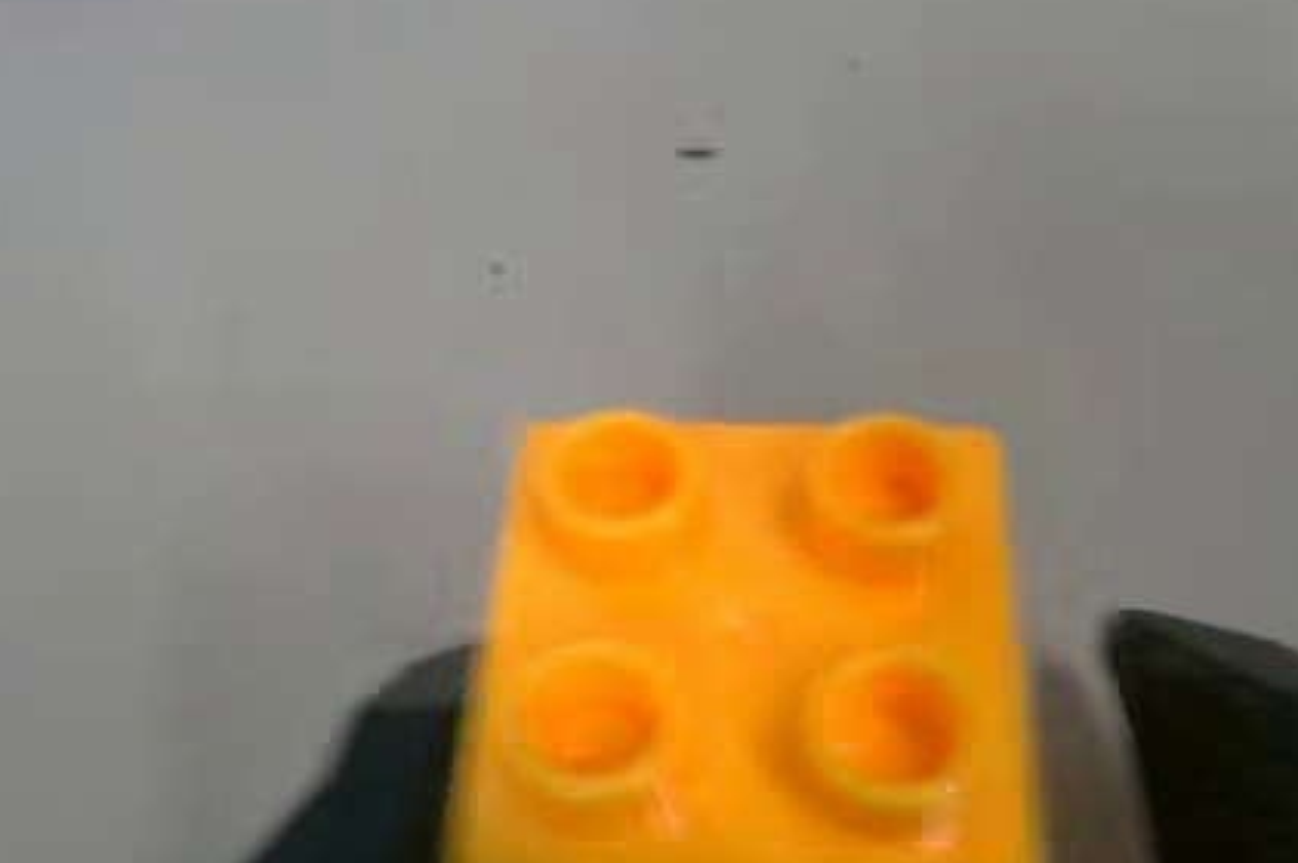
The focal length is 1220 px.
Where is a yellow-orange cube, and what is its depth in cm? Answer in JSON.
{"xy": [747, 793], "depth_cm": 7.0}
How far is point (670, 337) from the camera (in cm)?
12.7
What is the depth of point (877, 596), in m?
0.076
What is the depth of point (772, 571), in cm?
7.7
